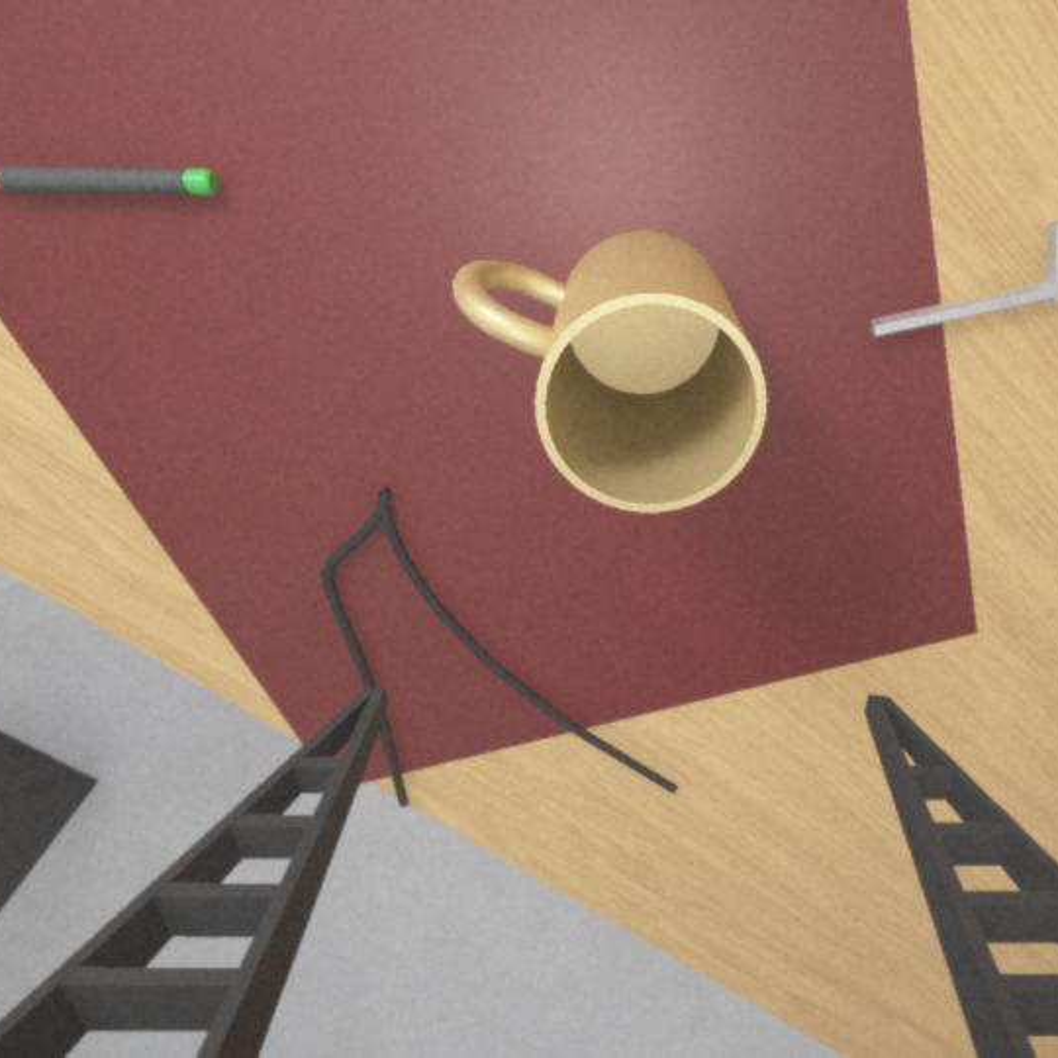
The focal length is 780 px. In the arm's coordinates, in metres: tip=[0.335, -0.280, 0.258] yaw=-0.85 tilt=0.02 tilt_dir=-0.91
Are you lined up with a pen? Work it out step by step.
Pen: at (95, 181)
Where the gripper would land: (624, 339)
Offset right in the picture ≈ -0.202 m
Offset up in the picture ≈ 0.058 m
Picture right, in the arm's axes = (cos(yaw), sin(yaw)) = (cos(-0.85), sin(-0.85)) = (0.660, -0.751)
Picture up, in the arm's axes = (-sin(yaw), cos(yaw)) = (0.751, 0.660)
Move = offset right × picture right + offset up × picture up = -0.202 × (0.660, -0.751) + 0.058 × (0.751, 0.660) = (-0.090, 0.190) m
Target = tip + move = (0.335, -0.280) + (-0.090, 0.190) = (0.245, -0.090) m
Length of the move = √((-0.090)² + 0.190²) = 0.210 m
Lined up (within 0.02 m)? 0.210 ≥ 0.02, so no
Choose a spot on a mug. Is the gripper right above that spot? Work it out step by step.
Mug: at (633, 369)
Where the gripper would land: (624, 339)
Offset right in the picture ≈ 0.004 m
Offset up in the picture ≈ -0.013 m
Picture right, in the arm's axes = (cos(yaw), sin(yaw)) = (cos(-0.85), sin(-0.85)) = (0.660, -0.751)
Picture up, in the arm's axes = (-sin(yaw), cos(yaw)) = (0.751, 0.660)
Move = offset right × picture right + offset up × picture up = 0.004 × (0.660, -0.751) + (-0.013) × (0.751, 0.660) = (-0.007, -0.012) m
Target = tip + move = (0.335, -0.280) + (-0.007, -0.012) = (0.328, -0.292) m
Length of the move = √((-0.007)² + (-0.012)²) = 0.014 m
Lined up (within 0.02 m)? 0.014 < 0.02, so yes
